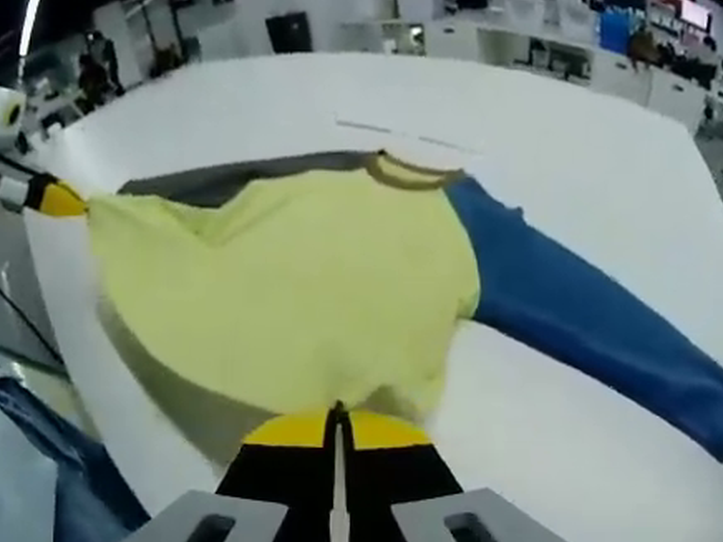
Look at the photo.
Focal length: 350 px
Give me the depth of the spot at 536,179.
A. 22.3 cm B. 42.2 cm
B.
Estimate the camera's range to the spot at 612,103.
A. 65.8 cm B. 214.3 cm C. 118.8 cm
A.
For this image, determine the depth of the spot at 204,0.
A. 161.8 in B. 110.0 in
A.
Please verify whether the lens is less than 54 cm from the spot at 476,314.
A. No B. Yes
B.
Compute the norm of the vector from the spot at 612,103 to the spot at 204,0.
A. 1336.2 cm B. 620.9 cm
B.
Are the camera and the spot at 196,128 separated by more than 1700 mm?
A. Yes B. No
B.
